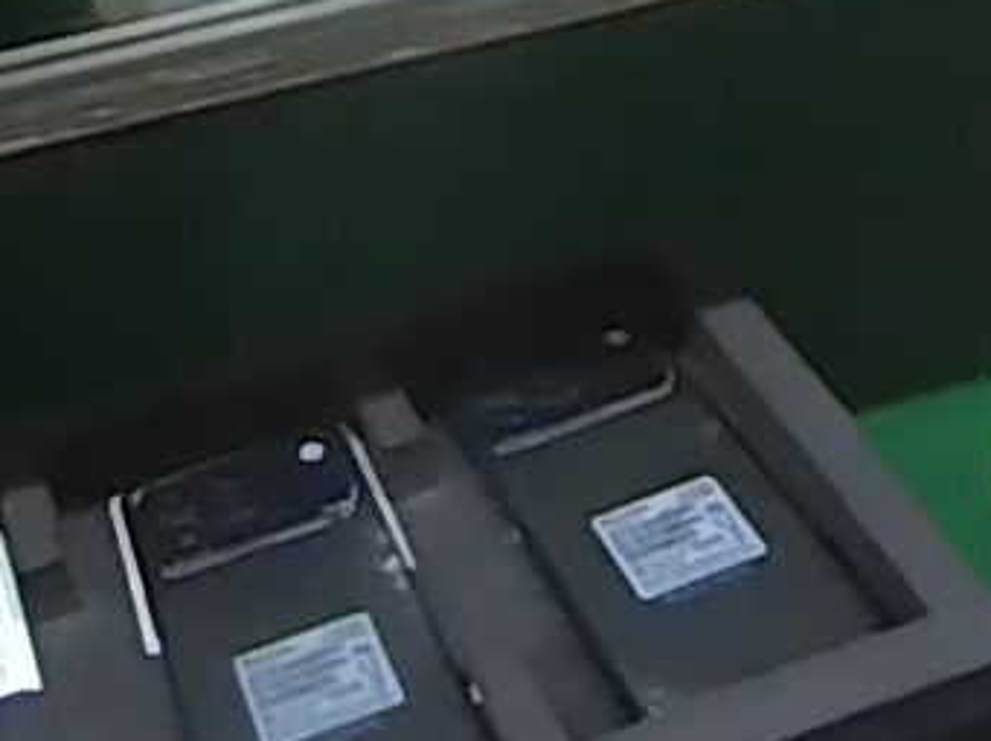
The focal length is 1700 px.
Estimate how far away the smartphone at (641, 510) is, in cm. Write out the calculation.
Edge pixels: (567, 367), (764, 674)
Actual span parallel to the image plane ≈ 11.0 cm
Span in the image = √((764 - 567)² + (674 - 367)²) = 365 px
Depth = focal length × actual span / span in the image = 1700 × 11.0 / 365 = 51.2 cm
